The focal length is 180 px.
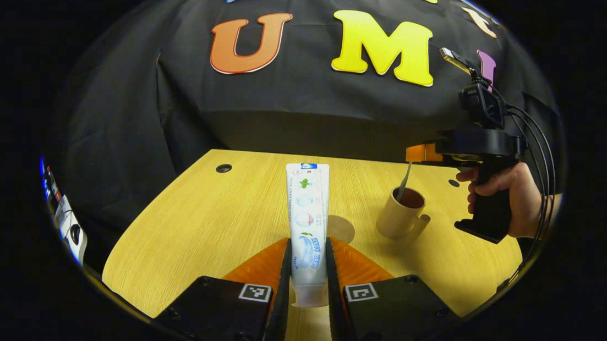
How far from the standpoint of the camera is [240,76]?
1.554 feet

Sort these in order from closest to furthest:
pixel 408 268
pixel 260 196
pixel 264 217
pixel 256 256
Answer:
1. pixel 256 256
2. pixel 408 268
3. pixel 264 217
4. pixel 260 196

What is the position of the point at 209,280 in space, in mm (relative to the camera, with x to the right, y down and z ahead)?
(-51, 66, 65)

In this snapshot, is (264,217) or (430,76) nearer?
(264,217)

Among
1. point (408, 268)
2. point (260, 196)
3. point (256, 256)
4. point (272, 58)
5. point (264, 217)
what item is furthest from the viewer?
point (272, 58)

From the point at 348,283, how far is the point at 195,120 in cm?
70.9

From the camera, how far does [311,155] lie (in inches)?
22.84

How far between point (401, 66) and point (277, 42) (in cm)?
40.9

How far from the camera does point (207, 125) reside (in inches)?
22.03

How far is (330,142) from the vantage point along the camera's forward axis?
551mm

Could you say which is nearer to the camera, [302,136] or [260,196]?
[260,196]

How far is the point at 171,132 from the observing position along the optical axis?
0.542m

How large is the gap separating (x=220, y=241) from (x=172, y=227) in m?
0.121

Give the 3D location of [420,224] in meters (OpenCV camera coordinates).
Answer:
(0.187, 0.100, 0.224)

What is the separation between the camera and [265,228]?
0.966 ft

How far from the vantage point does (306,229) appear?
127mm

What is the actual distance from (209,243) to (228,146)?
446mm

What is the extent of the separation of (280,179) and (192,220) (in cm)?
24.0

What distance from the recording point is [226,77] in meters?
0.473

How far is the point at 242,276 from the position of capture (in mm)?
81

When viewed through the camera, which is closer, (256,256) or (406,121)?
(256,256)

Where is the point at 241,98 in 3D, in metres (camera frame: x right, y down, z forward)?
(-0.208, -0.268, 0.504)

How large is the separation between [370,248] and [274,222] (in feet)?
0.596
